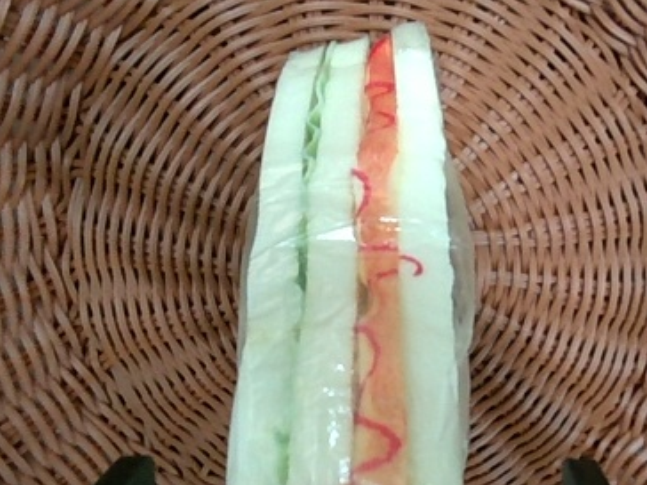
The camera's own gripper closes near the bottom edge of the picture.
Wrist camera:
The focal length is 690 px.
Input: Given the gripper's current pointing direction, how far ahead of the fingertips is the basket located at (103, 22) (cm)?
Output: 7.9
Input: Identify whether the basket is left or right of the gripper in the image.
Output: left
